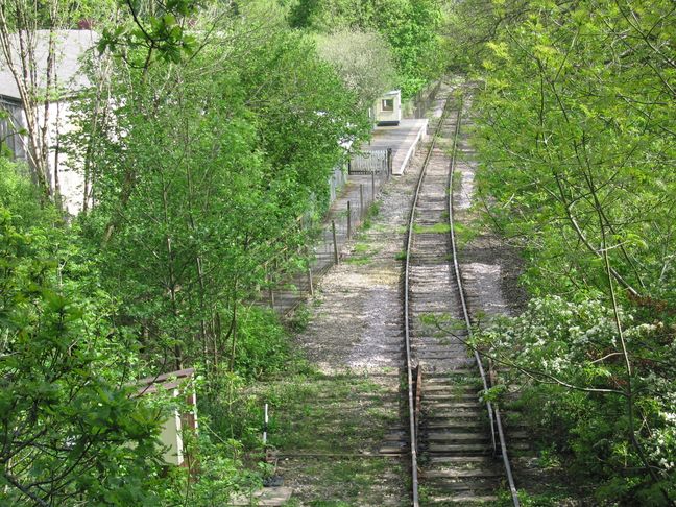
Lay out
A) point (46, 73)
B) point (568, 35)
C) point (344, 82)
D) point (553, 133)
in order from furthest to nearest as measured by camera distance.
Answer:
point (344, 82) → point (46, 73) → point (568, 35) → point (553, 133)

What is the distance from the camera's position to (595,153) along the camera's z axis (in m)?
10.3

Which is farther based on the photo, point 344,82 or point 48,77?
point 344,82

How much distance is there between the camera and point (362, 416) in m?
17.3

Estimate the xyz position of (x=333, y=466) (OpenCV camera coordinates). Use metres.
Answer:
(-0.08, 3.54, 15.31)

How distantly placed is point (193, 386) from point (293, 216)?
26.6ft

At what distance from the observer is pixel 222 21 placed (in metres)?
23.1

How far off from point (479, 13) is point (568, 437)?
15.2 metres

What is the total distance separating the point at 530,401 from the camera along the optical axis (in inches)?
586

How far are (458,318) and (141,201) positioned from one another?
1062 cm

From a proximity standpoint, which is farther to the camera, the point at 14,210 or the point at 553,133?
the point at 14,210

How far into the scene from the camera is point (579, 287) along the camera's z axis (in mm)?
13258

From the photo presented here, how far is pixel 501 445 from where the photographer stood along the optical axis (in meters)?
15.4

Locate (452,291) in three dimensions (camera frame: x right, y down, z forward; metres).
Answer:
(3.18, 1.06, 25.73)

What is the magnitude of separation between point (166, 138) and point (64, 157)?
38.3ft

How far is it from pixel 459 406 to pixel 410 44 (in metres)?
48.6

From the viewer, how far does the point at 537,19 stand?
50.1ft

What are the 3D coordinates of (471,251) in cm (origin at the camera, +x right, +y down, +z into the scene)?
(442, -5, 3066)

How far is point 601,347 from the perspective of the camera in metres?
12.4

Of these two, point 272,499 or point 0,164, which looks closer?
point 272,499

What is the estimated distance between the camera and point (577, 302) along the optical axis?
13.3 m

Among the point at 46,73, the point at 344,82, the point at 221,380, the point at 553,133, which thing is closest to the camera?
the point at 553,133

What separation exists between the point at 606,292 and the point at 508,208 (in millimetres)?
2943
